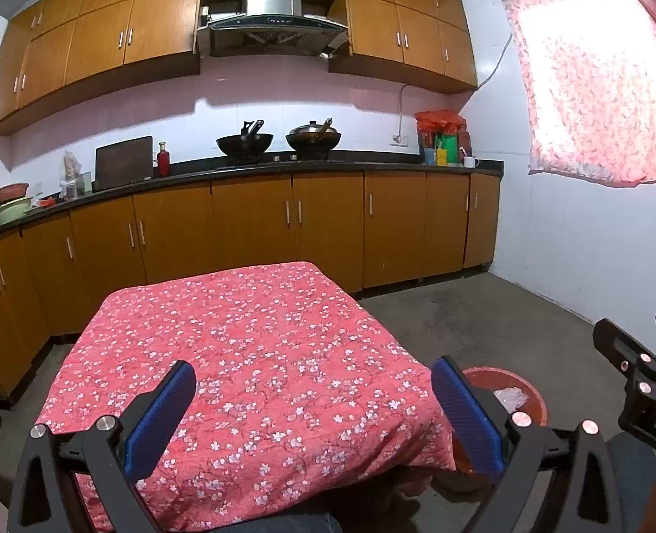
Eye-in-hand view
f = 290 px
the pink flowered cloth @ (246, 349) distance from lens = 1.3 feet
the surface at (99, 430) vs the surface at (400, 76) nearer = the surface at (99, 430)
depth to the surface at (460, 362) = 3.5 feet
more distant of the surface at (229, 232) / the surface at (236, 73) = the surface at (236, 73)
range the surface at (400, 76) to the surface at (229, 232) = 5.5 feet
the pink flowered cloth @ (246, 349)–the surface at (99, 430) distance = 1.1 feet
